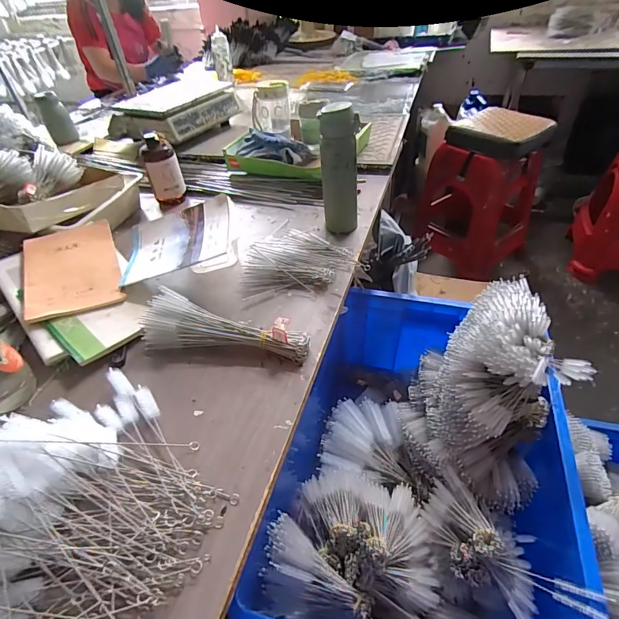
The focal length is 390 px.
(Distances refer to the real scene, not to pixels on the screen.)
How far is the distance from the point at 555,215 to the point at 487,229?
2.575 feet

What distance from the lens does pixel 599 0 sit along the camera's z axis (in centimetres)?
168.5

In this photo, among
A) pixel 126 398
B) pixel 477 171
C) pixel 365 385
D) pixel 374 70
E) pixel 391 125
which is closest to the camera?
pixel 126 398

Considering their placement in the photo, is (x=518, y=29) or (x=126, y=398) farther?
(x=518, y=29)

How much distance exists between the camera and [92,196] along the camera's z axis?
2.629ft

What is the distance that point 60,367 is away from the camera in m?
0.545

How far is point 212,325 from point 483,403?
0.415 metres

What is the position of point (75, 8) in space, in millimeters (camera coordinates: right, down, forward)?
(-966, -1240, 1589)

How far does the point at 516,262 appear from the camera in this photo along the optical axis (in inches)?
65.43

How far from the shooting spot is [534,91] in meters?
2.111

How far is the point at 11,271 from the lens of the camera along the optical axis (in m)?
0.639

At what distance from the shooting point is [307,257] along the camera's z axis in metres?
0.687

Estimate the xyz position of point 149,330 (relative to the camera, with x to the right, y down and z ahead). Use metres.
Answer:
(-0.230, 0.030, 0.553)

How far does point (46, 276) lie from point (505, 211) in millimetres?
1693

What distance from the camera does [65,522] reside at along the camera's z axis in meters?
0.366

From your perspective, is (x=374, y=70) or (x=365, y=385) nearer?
(x=365, y=385)

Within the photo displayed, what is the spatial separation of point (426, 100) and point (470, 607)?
2.312 meters

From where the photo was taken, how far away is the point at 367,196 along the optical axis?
2.788ft

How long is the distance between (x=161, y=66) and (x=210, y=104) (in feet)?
2.953

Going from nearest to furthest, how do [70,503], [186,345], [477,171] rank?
[70,503], [186,345], [477,171]

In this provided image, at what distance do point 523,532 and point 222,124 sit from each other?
1.281m

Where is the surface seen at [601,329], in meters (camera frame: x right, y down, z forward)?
(1.064, 0.072, 1.405)
